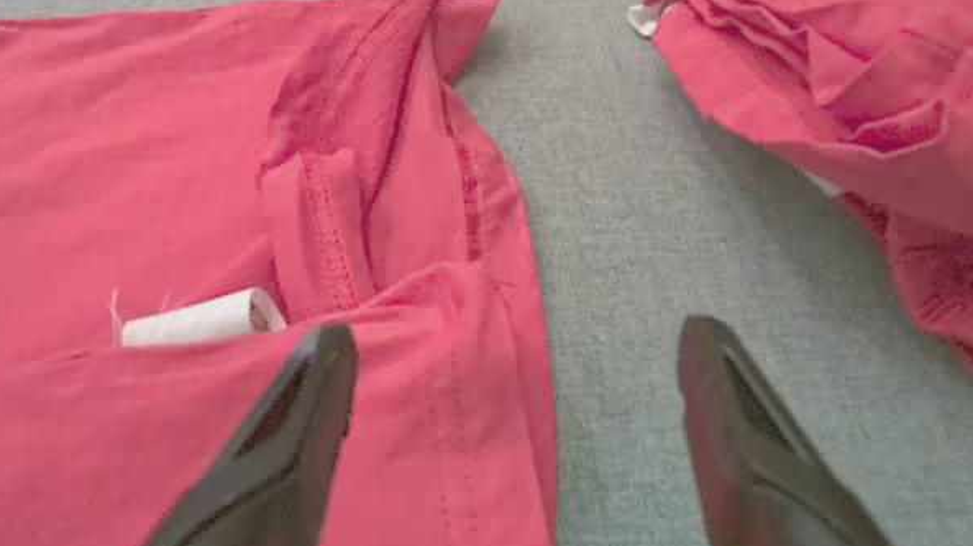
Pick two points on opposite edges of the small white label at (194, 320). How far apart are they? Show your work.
Actual size: about 3.2 cm
Edges: (120, 334), (275, 307)
Apparent size = sqrt((275 - 120)^2 + (334 - 307)^2) = 157 px
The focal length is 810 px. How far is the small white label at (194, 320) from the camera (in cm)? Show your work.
Depth = focal length * actual size / apparent size = 810 * 3.2 / 157 = 16.5 cm
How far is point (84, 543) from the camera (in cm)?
14.7
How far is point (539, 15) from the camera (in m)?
0.271
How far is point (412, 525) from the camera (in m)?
0.144
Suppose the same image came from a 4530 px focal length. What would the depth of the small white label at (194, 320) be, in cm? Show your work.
Depth = focal length * actual size / apparent size = 4530 * 3.2 / 157 = 92.3 cm
